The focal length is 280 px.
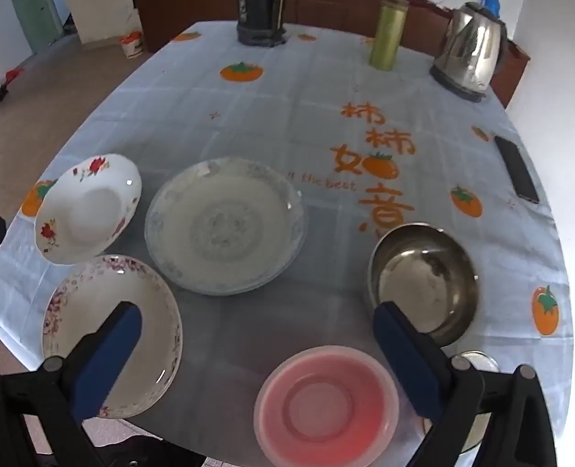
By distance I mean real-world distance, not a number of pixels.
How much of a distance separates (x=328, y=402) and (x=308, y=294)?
114mm

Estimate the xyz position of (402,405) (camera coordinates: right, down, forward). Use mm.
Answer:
(122, 175, 230)

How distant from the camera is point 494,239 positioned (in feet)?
1.09

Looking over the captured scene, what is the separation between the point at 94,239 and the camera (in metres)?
0.29

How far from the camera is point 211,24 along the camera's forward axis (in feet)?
2.24

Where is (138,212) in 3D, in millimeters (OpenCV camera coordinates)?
(-190, -26, 321)

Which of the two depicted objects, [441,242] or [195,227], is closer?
[441,242]

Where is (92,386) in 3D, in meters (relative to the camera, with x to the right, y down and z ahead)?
(-0.059, 0.050, 0.062)

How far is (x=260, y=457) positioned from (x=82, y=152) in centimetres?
52.0

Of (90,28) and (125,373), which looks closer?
(125,373)

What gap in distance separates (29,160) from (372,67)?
2499 mm

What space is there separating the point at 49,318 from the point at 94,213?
0.16m

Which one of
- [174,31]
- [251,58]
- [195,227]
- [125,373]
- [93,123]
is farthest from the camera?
[174,31]

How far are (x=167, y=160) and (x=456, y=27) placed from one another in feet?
2.27

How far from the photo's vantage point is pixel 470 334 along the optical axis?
0.27m

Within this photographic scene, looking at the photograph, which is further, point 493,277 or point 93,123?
point 93,123

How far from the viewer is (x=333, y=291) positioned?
288mm

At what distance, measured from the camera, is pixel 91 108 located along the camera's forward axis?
5.917ft

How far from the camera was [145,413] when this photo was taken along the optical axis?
0.685 ft

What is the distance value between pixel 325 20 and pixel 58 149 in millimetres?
2380

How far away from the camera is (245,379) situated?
23.9 centimetres

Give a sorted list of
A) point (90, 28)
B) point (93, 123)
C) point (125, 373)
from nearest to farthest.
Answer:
1. point (125, 373)
2. point (93, 123)
3. point (90, 28)

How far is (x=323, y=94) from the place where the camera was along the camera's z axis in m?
0.47
